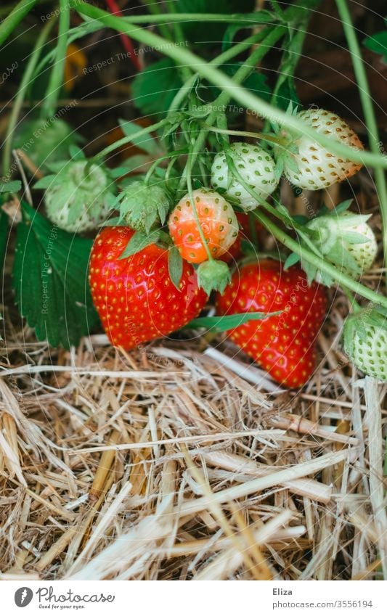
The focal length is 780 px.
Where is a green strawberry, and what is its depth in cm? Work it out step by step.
Position in the image: (78, 195)
Edges: (49, 219), (108, 170)
Apparent span = √((108 − 49)² + (219 − 170)²) = 77 px
Physical span ≈ 2.3 cm
Depth = focal length × physical span ÷ apparent span = 780 × 2.3 ÷ 77 = 23.3 cm
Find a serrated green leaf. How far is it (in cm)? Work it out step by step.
Position in the image: (53, 280)
Edges: (25, 203), (69, 347)
Apparent span = √((69 − 25)² + (347 − 203)²) = 151 px
Physical span ≈ 4.9 cm
Depth = focal length × physical span ÷ apparent span = 780 × 4.9 ÷ 151 = 25.3 cm
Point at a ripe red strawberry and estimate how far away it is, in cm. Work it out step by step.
Position in the image: (280, 329)
Edges: (253, 264), (303, 383)
Apparent span = √((303 − 253)² + (383 − 264)²) = 129 px
Physical span ≈ 4.0 cm
Depth = focal length × physical span ÷ apparent span = 780 × 4.0 ÷ 129 = 24.2 cm
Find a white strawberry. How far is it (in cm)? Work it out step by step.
Position in the image: (317, 157)
Edges: (298, 186), (339, 117)
Apparent span = √((339 − 298)² + (186 − 117)²) = 80 px
Physical span ≈ 2.3 cm
Depth = focal length × physical span ÷ apparent span = 780 × 2.3 ÷ 80 = 22.4 cm
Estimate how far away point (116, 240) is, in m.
0.237
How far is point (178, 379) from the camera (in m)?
0.246
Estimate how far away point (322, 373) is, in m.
0.248
